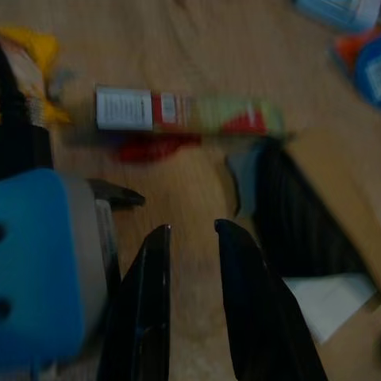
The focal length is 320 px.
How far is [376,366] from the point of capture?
0.225m

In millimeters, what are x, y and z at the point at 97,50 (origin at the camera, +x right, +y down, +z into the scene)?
(-78, -118, 263)

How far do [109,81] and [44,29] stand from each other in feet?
0.235

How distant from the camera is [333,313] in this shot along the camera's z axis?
22.8cm

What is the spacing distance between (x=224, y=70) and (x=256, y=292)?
0.252 meters

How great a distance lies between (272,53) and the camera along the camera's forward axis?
0.309m

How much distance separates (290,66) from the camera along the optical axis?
1.010 ft

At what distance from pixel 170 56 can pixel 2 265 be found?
246 mm

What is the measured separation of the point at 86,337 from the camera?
7.7 cm

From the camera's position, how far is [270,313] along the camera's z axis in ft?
0.227

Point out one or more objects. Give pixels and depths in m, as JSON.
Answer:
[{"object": "red-and-white flat carton wrapper", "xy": [185, 112], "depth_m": 0.235}]

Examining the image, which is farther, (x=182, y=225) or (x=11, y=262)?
(x=182, y=225)

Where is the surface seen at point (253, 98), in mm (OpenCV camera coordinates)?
(55, -80, 284)

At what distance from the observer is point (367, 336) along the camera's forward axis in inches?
9.04

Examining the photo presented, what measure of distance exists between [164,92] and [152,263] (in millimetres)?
207

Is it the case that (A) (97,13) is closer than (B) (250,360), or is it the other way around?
(B) (250,360)

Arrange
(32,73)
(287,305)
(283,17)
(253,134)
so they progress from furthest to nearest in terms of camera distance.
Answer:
(283,17), (253,134), (32,73), (287,305)

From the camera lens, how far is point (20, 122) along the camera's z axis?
0.118m
